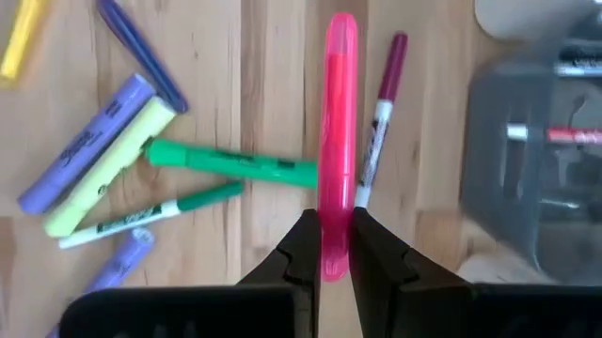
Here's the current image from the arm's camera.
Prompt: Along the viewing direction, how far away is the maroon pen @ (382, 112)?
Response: ~21.3 centimetres

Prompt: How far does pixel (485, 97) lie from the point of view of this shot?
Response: ~19.8 centimetres

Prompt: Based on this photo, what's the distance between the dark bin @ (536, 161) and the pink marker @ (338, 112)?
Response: ~12.2 centimetres

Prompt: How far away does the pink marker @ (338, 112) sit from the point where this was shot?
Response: ~9.6 centimetres

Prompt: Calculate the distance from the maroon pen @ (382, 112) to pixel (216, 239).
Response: ~15.3 centimetres

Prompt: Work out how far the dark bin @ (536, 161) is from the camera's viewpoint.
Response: ~15.3 centimetres

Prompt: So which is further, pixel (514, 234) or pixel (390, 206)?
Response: pixel (390, 206)

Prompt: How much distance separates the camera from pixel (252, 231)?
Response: ~23.0 centimetres

